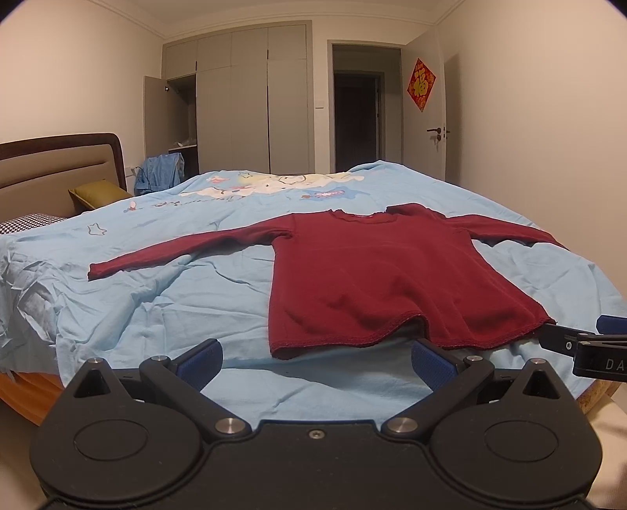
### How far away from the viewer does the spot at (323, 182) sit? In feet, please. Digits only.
4.8

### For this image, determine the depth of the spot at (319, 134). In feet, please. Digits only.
9.8

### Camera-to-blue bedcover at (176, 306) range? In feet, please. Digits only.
1.2

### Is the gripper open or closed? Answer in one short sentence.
The gripper is open.

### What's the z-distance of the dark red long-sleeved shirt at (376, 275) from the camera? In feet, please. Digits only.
1.4

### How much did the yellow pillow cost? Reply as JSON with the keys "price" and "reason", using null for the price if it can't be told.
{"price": null, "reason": "The photo can't show what the pillow cost."}

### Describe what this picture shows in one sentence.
A black gripper with blue pads is in front of a bed in a bedroom, where a dark red long-sleeved shirt lies spread out on a light blue bedcover.

